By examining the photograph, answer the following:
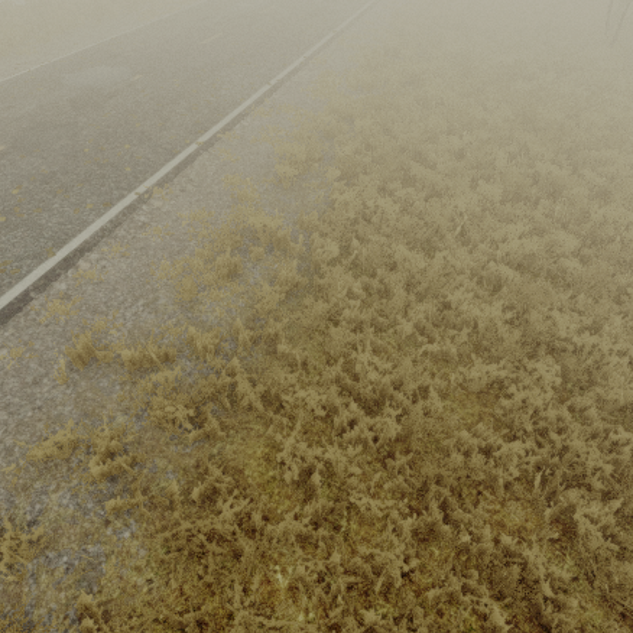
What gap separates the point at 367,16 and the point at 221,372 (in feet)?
65.6

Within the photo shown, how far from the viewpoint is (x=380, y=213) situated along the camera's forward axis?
857cm

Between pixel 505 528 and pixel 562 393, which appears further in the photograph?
pixel 562 393

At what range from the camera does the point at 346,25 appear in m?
18.2

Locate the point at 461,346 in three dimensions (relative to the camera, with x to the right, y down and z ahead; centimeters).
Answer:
(201, 39, 659)

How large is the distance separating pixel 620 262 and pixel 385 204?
4203 millimetres

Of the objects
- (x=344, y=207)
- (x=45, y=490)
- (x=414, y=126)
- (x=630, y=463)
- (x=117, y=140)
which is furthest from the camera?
(x=414, y=126)

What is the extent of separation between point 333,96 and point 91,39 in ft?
33.5

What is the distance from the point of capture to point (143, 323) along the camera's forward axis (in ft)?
21.9

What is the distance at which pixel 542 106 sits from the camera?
12695 millimetres

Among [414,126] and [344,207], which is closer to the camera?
[344,207]

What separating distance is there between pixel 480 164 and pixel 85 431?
9367 mm

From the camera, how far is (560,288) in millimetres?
7720

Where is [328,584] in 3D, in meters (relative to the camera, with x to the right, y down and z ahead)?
(0.11, 2.58, 4.75)

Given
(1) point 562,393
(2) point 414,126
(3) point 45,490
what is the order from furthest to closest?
(2) point 414,126
(1) point 562,393
(3) point 45,490

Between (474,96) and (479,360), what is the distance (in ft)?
33.1

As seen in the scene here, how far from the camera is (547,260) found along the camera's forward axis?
332 inches

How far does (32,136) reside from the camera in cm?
992

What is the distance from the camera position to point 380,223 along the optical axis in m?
8.69

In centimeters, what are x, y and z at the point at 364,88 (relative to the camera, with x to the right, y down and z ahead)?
(144, -682, 1333)

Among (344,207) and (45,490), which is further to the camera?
(344,207)

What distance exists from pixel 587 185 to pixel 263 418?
28.6ft

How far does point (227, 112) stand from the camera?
38.0 feet
